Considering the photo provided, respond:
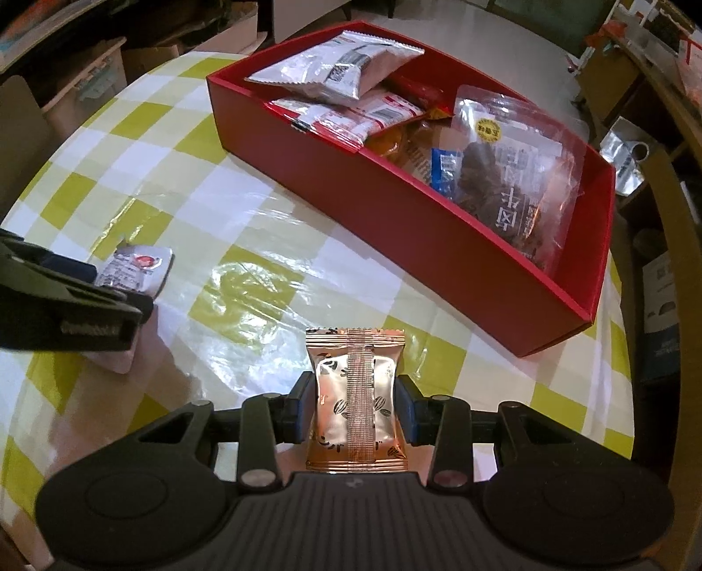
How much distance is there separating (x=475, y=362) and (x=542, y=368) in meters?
0.054

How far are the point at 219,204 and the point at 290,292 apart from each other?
0.088 meters

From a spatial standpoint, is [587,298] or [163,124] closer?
[587,298]

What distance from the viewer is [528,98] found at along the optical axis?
81.1cm

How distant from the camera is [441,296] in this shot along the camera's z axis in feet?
0.661

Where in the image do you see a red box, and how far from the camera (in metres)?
(395, 175), 0.147 metres

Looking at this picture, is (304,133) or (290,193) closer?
(304,133)

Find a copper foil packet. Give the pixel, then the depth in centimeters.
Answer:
(356, 404), 13.8 centimeters

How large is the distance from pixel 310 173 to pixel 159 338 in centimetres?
13.8

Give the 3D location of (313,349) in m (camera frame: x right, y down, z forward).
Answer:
(-0.018, 0.020, 0.149)

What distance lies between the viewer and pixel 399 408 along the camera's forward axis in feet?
0.412

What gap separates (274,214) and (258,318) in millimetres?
75

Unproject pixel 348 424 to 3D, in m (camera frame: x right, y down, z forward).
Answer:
(-0.002, 0.051, 0.134)

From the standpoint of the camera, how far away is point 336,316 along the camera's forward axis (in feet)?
0.630

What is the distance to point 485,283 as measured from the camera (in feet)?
0.537

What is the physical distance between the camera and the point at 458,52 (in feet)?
2.853

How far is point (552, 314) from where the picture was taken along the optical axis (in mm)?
143

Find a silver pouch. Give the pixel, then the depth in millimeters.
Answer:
[338,66], 147 millimeters

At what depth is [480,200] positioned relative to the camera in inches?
7.02

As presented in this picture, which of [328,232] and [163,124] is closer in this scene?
[328,232]
